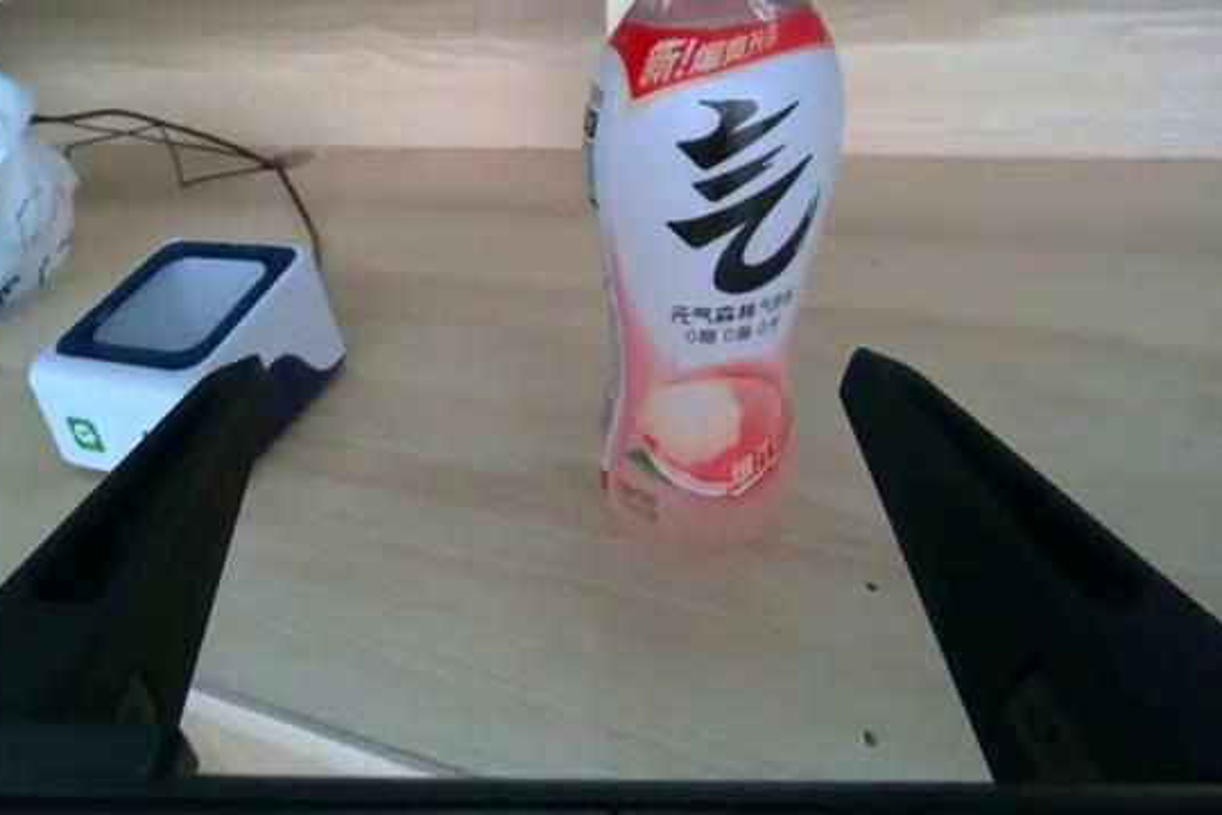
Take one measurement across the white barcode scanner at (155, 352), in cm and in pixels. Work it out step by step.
Actual span ≈ 13.4 cm
Edge pixels: (31, 374), (336, 322)
Apparent span = √((336 − 31)² + (374 − 322)²) = 309 px
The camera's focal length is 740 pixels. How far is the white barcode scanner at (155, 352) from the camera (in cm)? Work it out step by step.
Depth = focal length × actual span ÷ apparent span = 740 × 13.4 ÷ 309 = 32.1 cm
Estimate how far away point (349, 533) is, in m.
0.286
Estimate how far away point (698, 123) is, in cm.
16.7
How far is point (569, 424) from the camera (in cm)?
31.8
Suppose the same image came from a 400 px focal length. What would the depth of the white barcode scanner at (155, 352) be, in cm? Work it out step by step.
Depth = focal length × actual span ÷ apparent span = 400 × 13.4 ÷ 309 = 17.3 cm
